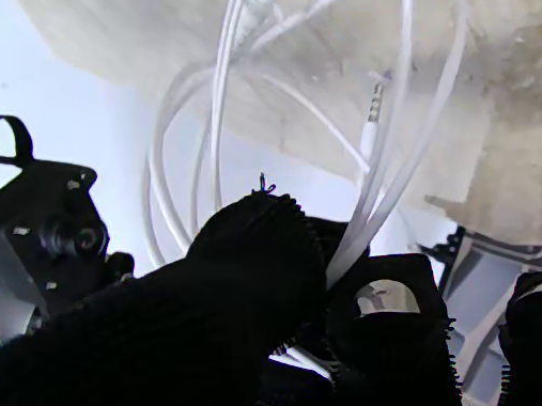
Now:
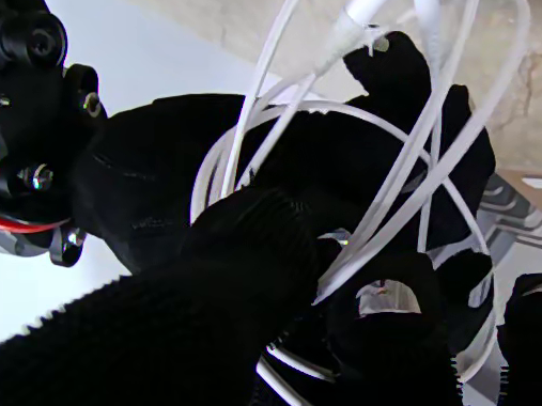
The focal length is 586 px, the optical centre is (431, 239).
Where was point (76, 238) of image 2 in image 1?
hidden
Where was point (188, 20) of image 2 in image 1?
[251, 132]
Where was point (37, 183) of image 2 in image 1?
hidden
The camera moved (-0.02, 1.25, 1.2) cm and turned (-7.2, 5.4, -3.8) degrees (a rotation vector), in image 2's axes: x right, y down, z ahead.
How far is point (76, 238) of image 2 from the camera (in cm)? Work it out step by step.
In image 1: hidden, so can't triangulate
Estimated depth ≈ 22.2 cm
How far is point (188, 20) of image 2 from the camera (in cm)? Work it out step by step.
In image 1: (251, 132)
Lens distortion: small
With the camera's turn undone = (251, 132) rotated by (7.2, -5.4, 3.8) degrees = (192, 34)
Parallax in y = 34 − 20 = 14 px
Pixels from centre = 34 − 239 = -205 px
Depth = (focal length × move down − pixels from centre × move ahead) / parallax = (586 × 1.25 − (-205) × 1.2) / 14 = (732.5 − (-246)) / 14 = 978.5 / 14 = 69.9 cm
